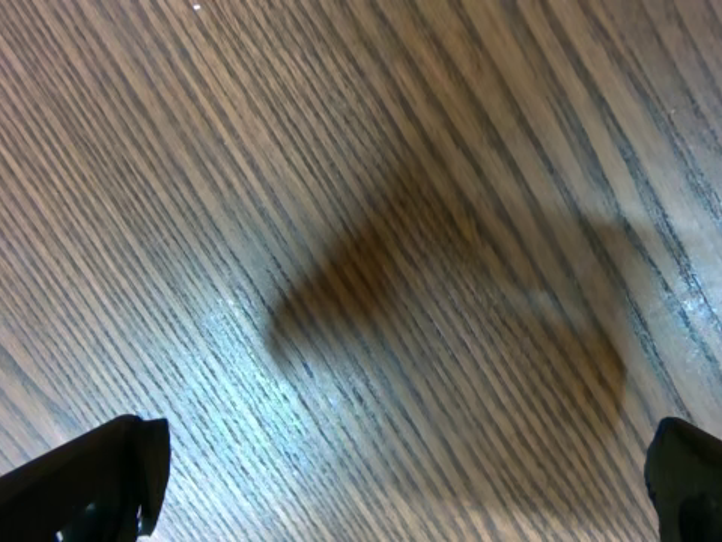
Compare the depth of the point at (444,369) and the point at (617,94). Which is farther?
The point at (444,369)

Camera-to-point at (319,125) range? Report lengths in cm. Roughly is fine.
11cm

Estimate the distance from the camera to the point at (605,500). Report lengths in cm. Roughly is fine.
11cm

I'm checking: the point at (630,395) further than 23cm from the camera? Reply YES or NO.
NO

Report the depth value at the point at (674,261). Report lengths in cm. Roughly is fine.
10cm

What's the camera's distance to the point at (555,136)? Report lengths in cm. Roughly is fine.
10cm

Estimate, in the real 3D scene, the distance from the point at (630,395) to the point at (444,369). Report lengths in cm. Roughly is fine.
4cm

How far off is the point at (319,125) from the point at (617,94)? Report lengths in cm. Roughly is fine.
6cm

